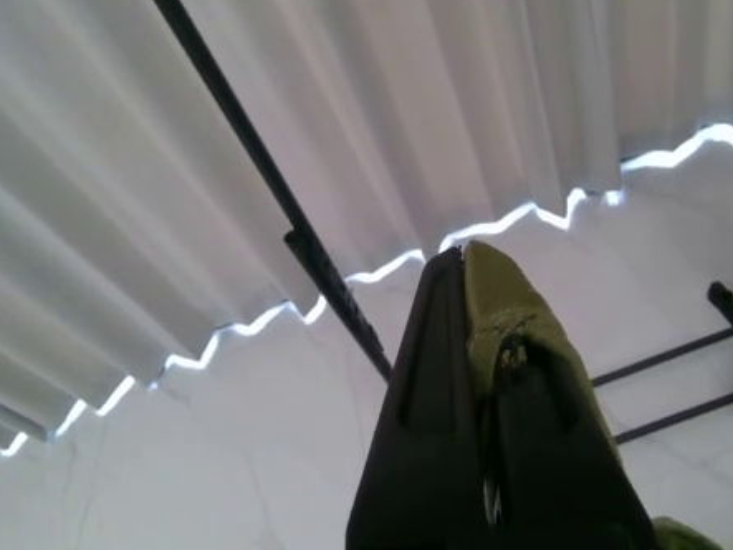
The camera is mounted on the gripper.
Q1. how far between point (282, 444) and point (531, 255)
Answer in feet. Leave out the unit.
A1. 2.8

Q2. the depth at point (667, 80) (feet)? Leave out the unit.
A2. 4.5

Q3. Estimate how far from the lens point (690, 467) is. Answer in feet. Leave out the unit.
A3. 3.2

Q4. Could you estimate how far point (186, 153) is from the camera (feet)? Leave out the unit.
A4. 4.4

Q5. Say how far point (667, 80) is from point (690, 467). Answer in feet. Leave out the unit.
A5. 3.3

